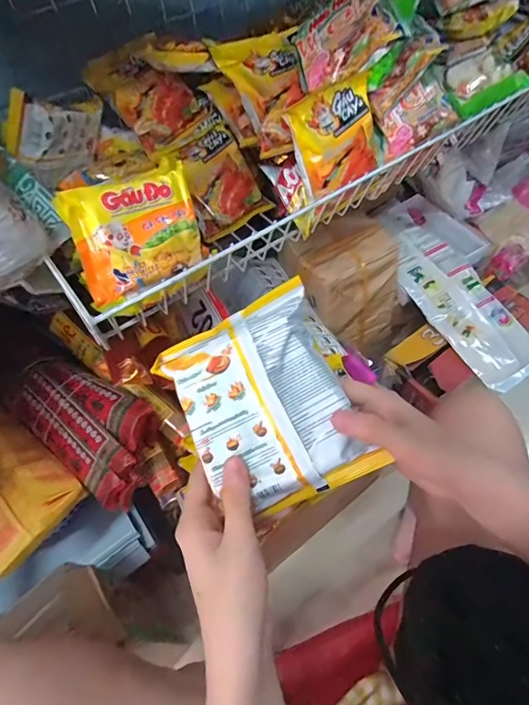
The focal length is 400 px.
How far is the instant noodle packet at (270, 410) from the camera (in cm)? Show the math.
Opposite edges: (225, 320), (315, 495)
True size ≈ 14.2 cm
Apparent size = √((315 − 225)² + (495 − 320)²) = 197 px
Distance = focal length × true size ÷ apparent size = 400 × 14.2 ÷ 197 = 28.8 cm
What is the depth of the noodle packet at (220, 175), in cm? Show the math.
Opposite edges: (189, 140), (240, 227)
True size ≈ 14.5 cm
Apparent size = √((240 − 189)² + (227 − 140)²) = 101 px
Distance = focal length × true size ÷ apparent size = 400 × 14.5 ÷ 101 = 57.4 cm
